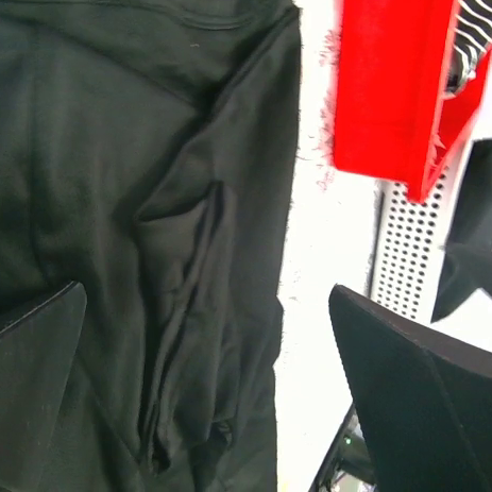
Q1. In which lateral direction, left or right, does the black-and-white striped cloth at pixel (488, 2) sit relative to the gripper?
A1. Right

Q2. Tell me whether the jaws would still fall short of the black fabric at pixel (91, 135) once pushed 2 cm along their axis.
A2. Yes

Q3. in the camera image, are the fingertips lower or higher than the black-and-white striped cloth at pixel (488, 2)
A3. Lower

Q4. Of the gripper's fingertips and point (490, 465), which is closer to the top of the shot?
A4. The gripper's fingertips

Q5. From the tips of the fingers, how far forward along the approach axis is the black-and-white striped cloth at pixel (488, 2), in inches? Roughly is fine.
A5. 11 in

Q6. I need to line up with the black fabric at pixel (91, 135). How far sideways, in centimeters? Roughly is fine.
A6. Left: 4 cm

